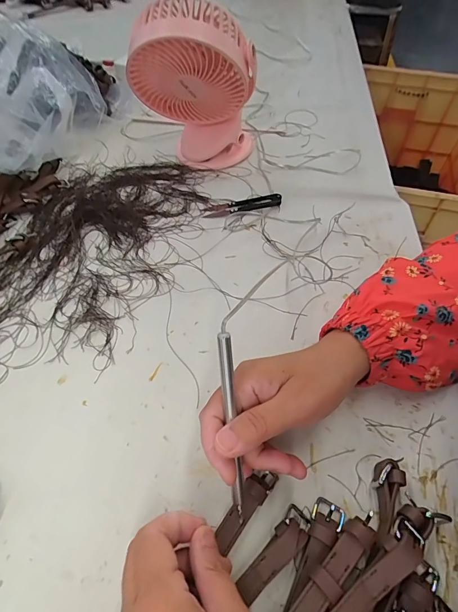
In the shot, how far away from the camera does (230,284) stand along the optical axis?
38.4cm

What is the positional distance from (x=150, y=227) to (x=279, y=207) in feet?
0.54

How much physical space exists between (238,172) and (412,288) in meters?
0.28

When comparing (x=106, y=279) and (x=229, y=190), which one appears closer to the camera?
(x=106, y=279)

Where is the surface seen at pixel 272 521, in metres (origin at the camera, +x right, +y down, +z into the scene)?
(0.032, 0.159, 0.260)

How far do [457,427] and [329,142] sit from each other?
0.41 m

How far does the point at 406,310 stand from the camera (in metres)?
0.27

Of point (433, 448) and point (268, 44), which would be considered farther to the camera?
point (268, 44)

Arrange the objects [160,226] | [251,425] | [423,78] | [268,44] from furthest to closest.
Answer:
[423,78] → [268,44] → [160,226] → [251,425]

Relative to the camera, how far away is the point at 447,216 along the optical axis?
0.96m

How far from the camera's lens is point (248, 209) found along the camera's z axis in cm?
44.3

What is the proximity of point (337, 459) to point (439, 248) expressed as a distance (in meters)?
0.21

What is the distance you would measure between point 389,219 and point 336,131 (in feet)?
0.60

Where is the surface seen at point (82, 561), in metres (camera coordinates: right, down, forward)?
(-0.103, 0.179, 0.247)

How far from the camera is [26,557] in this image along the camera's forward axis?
0.813 feet

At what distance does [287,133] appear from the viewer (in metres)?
0.54

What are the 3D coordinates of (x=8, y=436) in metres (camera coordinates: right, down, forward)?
(-0.184, 0.109, 0.294)

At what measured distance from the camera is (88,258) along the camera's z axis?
400 millimetres

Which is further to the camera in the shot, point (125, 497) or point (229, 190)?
point (229, 190)

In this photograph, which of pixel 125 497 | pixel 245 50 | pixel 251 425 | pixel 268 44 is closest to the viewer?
pixel 251 425

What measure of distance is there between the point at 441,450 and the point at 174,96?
453 millimetres

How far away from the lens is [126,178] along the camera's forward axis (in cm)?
46.1

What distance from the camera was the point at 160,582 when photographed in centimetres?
18.0
